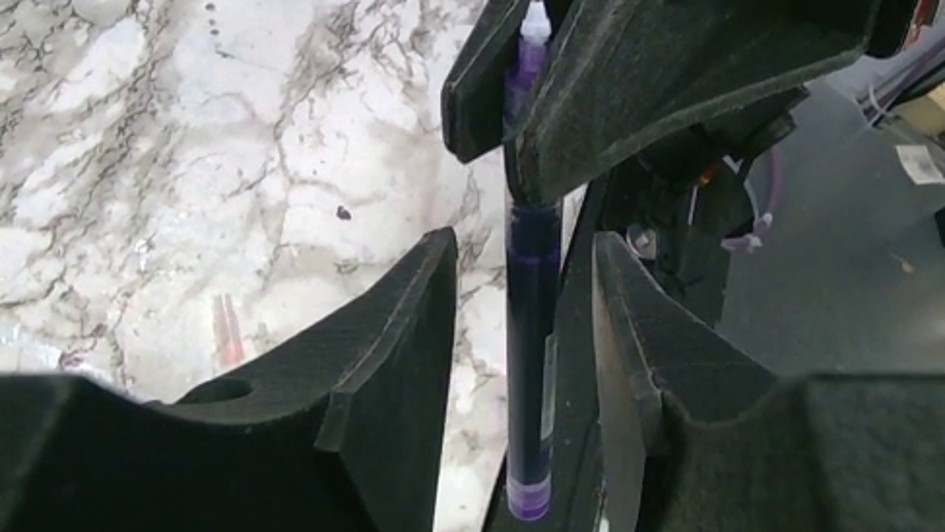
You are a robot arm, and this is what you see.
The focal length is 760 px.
1. Would the marble @ (193,142) get closer to the centre if the camera's view shifted left?
Yes.
2. With only the camera's flash as light, would the purple-tinted pen @ (534,230) receive less flash light than the marble @ (193,142)?
No.
3. Would a rightward swipe starting at the marble @ (193,142), as seen by the camera, head toward the purple-tinted pen @ (534,230)?
Yes.
4. If the lens is focused on the purple-tinted pen @ (534,230), should I tell the photographer to turn the focus farther or nearer to sharpen the marble @ (193,142)?
Farther.
